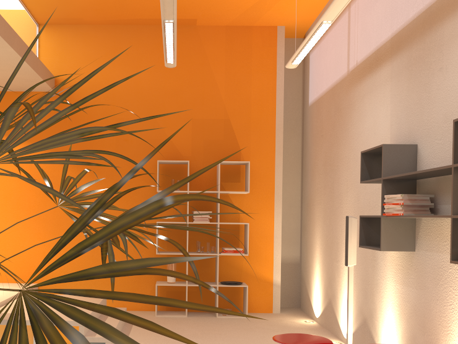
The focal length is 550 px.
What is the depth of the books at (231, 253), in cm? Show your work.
Edge pixels: (220, 254), (240, 254)
True size ≈ 26.4 cm
Size in the image = 240 - 220 = 20 px
Distance from the camera = focal length · true size / size in the image = 550 · 26.4 / 20 = 726.0 cm
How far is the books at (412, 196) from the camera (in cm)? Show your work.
Edge pixels: (384, 196), (434, 195)
True size ≈ 34.5 cm
Size in the image = √((434 - 384)² + (196 - 195)²) = 50 px
Distance from the camera = focal length · true size / size in the image = 550 · 34.5 / 50 = 379.5 cm
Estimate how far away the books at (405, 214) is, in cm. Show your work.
Edge pixels: (383, 214), (432, 214)
True size ≈ 34.0 cm
Size in the image = 432 - 383 = 49 px
Distance from the camera = focal length · true size / size in the image = 550 · 34.0 / 49 = 381.6 cm
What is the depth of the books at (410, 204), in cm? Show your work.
Edge pixels: (383, 203), (434, 205)
True size ≈ 35.0 cm
Size in the image = √((434 - 383)² + (205 - 203)²) = 51 px
Distance from the camera = focal length · true size / size in the image = 550 · 35.0 / 51 = 377.5 cm
